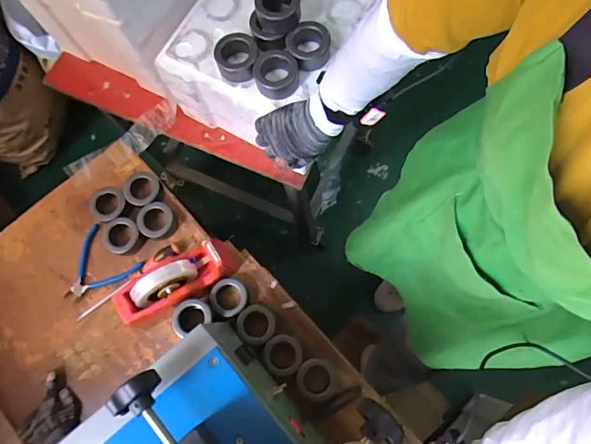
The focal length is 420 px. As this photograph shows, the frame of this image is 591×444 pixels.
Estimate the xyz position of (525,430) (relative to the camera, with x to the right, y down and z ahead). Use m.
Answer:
(0.228, 0.207, 0.412)

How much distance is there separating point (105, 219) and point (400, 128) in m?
1.03

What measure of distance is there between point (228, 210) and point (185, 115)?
673mm

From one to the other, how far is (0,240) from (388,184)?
3.785 ft

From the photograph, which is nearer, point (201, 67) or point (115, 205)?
point (201, 67)

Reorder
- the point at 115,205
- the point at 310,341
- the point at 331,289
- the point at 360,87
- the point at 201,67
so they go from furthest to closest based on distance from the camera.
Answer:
1. the point at 331,289
2. the point at 115,205
3. the point at 310,341
4. the point at 201,67
5. the point at 360,87

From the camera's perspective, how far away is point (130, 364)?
29.57 inches

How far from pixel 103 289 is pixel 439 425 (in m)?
1.04

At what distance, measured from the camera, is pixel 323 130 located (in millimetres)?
609

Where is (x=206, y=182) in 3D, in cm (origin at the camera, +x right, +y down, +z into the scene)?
(-28.0, -12.5, 132.8)

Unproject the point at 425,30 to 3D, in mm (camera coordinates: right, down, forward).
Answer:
(104, -153, 334)

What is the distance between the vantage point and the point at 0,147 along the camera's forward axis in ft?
4.70

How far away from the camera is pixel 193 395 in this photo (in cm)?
55.4

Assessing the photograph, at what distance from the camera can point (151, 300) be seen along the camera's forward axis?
72.0 centimetres

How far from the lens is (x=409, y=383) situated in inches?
43.57

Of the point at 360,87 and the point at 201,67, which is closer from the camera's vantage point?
the point at 360,87

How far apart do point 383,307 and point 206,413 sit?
905 millimetres

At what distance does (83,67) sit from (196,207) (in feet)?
2.15

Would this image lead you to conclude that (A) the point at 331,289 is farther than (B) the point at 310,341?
Yes

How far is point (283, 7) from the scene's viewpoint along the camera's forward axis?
65.5 cm

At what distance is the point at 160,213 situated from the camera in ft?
2.65

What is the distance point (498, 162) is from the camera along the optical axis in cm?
33.9

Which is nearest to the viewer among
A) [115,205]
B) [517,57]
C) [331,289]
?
[517,57]
